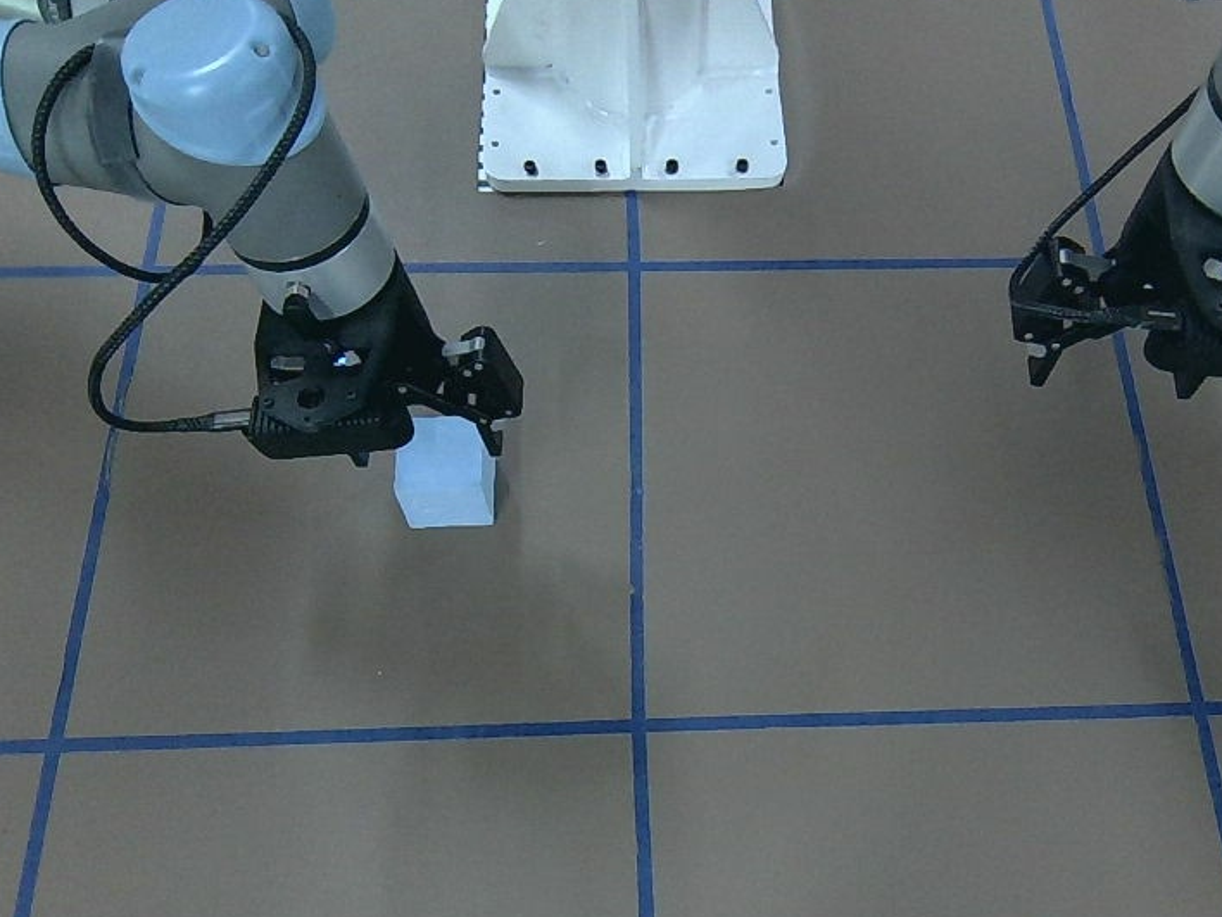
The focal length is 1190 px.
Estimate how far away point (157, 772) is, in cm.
80.7
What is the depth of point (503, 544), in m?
0.886
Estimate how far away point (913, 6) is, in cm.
113.4
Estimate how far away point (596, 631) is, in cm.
86.2
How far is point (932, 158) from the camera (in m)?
1.067
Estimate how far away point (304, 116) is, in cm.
53.7
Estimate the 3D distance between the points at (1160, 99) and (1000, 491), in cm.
46.3
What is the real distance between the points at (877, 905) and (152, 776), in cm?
49.6
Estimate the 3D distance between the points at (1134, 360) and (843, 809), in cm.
45.7
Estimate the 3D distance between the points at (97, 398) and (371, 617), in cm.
29.5
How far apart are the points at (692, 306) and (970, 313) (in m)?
0.233
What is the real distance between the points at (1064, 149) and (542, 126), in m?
0.464
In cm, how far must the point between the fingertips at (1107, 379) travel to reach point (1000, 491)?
20.6
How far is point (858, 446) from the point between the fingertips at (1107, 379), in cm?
24.2
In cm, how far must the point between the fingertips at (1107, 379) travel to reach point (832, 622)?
26.3
